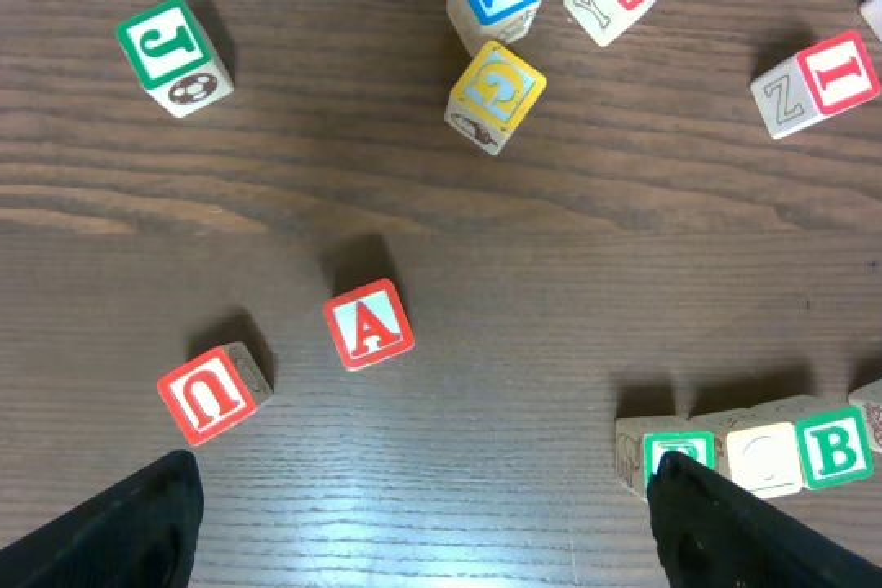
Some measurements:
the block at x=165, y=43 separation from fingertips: 0.205 m
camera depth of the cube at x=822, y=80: 0.222 m
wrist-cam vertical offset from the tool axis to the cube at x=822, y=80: Up by 0.056 m
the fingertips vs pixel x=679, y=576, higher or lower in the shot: Higher
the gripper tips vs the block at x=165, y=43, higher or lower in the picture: Lower
